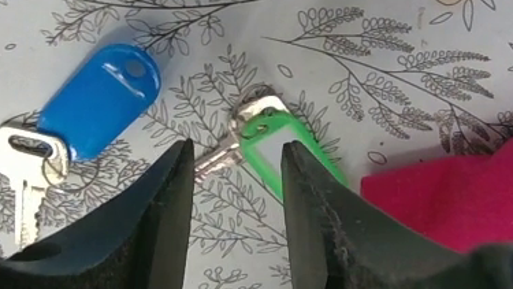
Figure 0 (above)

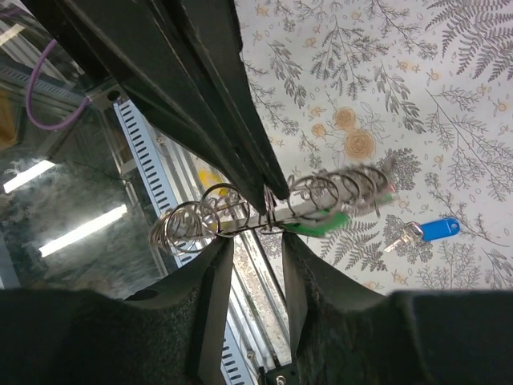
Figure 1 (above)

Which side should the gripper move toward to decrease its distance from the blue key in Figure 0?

Left

